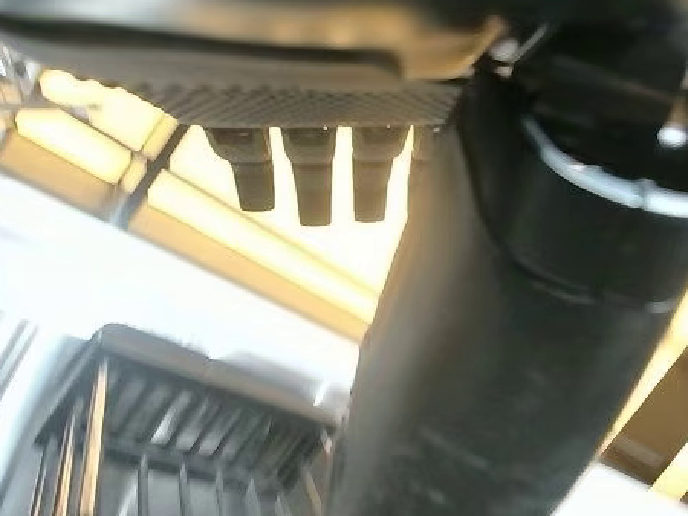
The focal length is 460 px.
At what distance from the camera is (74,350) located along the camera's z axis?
31.4cm

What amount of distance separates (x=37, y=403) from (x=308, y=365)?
188 mm

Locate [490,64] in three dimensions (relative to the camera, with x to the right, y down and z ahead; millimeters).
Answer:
(17, -22, 52)

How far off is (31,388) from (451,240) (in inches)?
13.30

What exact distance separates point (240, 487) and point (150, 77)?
1.212ft

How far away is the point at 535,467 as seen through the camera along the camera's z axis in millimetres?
62

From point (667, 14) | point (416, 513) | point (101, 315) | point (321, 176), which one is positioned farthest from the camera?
point (101, 315)

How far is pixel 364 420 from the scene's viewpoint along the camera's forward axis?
0.077m

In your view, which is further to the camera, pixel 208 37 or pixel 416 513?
pixel 416 513

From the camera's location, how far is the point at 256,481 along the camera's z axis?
1.245 ft

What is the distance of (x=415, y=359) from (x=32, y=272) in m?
0.308

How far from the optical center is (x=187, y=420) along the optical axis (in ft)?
1.118

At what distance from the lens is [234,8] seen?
0.048 metres

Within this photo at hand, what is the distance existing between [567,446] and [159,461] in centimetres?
33.9

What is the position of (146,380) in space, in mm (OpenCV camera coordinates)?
(-131, 81, 318)

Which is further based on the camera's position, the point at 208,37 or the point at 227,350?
the point at 227,350

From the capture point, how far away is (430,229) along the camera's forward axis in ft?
0.193

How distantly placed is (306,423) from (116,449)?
13.5 cm

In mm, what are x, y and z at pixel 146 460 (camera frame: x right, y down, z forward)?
(-134, 138, 328)

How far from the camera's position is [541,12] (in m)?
0.045

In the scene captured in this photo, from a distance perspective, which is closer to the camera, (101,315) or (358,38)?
(358,38)

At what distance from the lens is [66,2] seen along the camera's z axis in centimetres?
4.9

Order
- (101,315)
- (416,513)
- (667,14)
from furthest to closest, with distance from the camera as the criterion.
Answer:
(101,315) → (416,513) → (667,14)
